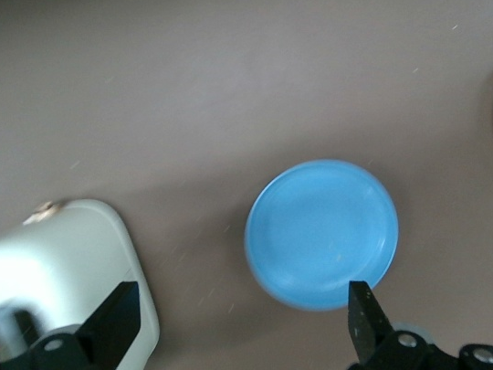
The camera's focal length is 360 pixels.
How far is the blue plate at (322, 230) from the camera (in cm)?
46.7
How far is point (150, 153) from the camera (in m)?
0.460
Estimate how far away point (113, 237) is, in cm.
43.0
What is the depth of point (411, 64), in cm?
46.4
